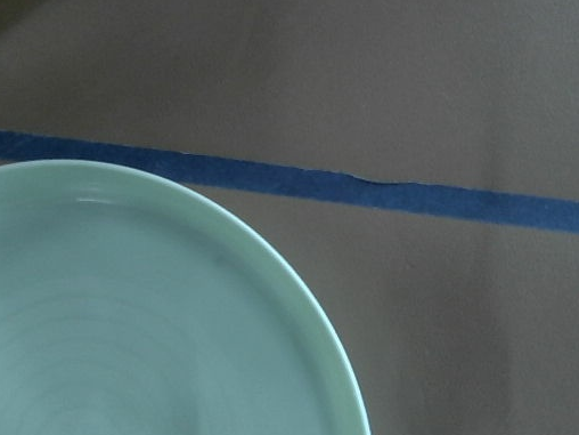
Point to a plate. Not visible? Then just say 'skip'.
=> [106, 331]
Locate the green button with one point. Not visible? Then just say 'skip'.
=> skip
